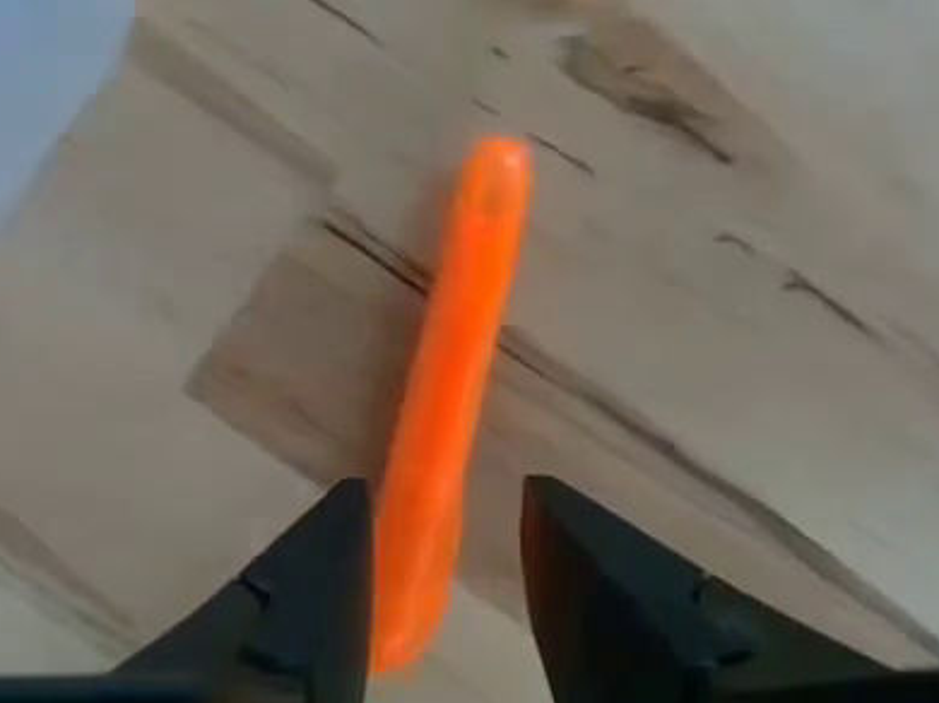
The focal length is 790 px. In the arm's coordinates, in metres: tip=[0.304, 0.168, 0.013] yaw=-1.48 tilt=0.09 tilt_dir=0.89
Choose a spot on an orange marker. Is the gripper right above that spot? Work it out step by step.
Orange marker: at (444, 410)
Going straight down, the gripper lands at: (450, 470)
Gap right in the image ≈ -0.001 m
Gap up in the image ≈ 0.010 m
Image right, in the arm's axes = (cos(yaw), sin(yaw)) = (cos(-1.48), sin(-1.48)) = (0.091, -0.996)
Image up, in the arm's axes = (-sin(yaw), cos(yaw)) = (0.996, 0.091)
Move = gap right × image right + gap up × image up = -0.001 × (0.091, -0.996) + 0.010 × (0.996, 0.091) = (0.010, 0.002) m
New position = tip + move = (0.304, 0.168) + (0.010, 0.002) = (0.314, 0.170) m
Distance to move = √(0.010² + 0.002²) = 0.010 m
Lined up (within 0.02 m)? 0.010 < 0.02, so yes
